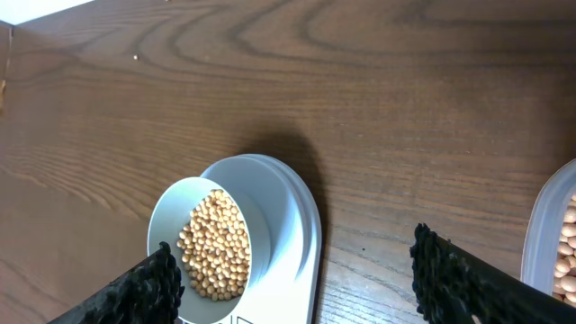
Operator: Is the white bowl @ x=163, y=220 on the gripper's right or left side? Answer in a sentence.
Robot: For the white bowl @ x=163, y=220, it's left.
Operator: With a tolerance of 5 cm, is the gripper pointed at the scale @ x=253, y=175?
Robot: No.
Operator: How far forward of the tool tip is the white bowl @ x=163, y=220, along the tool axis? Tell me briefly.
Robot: Around 15.2 cm to go.
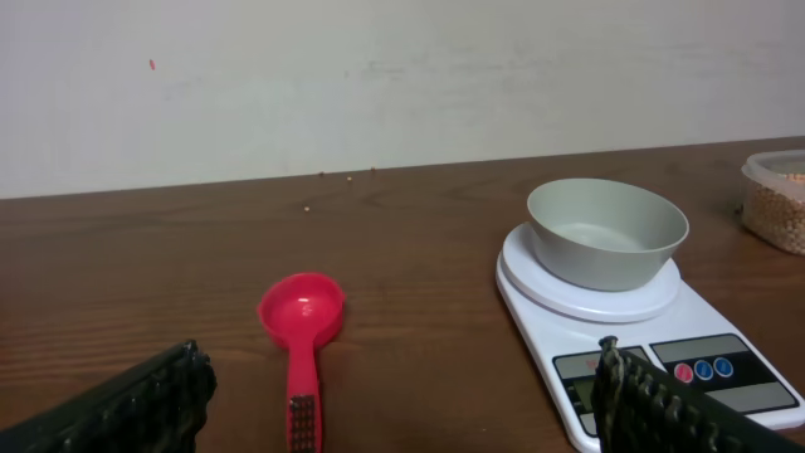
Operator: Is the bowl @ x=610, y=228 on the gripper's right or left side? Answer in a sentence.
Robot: For the bowl @ x=610, y=228, it's right.
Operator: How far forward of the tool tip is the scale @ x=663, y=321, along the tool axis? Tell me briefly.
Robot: Around 17.2 cm to go.
